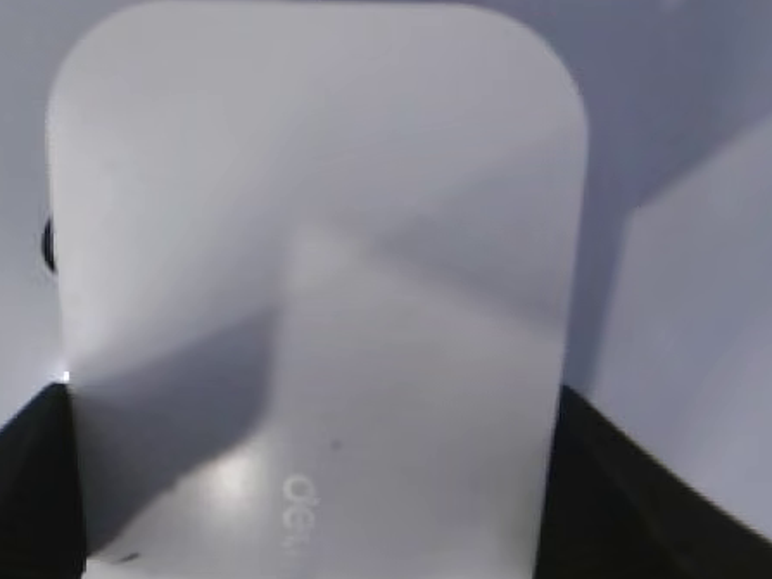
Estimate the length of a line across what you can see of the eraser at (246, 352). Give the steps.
Real span ≈ 6.0 cm
Opposite edges: (64, 352), (562, 352)
Span in pixels = 562 − 64 = 498 px
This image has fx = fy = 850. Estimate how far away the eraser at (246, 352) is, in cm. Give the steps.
Depth = focal length × real span / span in pixels = 850 × 6.0 / 498 = 10.2 cm
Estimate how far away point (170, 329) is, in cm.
10.2
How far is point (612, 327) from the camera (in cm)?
17.4
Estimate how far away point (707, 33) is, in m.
0.15
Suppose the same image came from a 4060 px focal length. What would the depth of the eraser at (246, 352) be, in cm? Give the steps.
Depth = focal length × real span / span in pixels = 4060 × 6.0 / 498 = 48.9 cm
